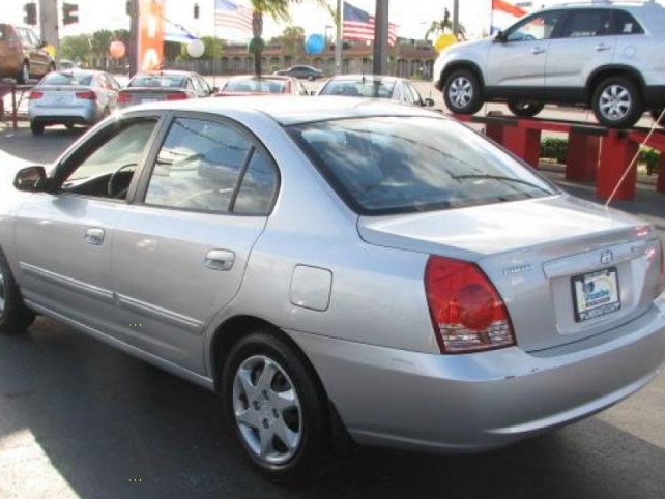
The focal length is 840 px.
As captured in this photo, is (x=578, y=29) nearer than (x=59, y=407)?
No

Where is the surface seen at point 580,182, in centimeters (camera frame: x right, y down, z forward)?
(412, -111, 1394)

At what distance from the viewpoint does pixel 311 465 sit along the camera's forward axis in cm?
346

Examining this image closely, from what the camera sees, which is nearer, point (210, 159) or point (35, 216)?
point (210, 159)

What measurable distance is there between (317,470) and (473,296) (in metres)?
1.05

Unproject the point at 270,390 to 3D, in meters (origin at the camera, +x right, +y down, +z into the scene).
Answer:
(-0.26, 0.61, 3.58)

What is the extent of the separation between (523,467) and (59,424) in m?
2.28

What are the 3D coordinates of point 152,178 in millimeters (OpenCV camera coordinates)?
(-917, -362, 4297)

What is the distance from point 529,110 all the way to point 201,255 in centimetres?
1234

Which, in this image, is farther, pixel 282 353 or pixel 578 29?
pixel 578 29

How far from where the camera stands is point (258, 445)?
3684mm

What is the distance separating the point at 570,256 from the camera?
3299mm

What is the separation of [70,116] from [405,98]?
27.9 feet

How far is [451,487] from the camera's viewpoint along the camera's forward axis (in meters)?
3.62

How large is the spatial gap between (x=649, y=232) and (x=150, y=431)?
255cm

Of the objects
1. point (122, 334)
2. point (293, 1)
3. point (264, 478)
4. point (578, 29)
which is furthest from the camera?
point (293, 1)

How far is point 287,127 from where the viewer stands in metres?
3.86

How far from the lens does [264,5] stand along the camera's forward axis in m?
29.2

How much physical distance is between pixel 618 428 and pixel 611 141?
828 cm

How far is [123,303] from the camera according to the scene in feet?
14.1

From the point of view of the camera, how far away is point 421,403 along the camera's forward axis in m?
3.06

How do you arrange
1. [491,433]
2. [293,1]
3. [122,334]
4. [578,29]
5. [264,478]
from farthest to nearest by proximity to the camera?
[293,1] > [578,29] > [122,334] > [264,478] > [491,433]

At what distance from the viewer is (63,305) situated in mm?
4852
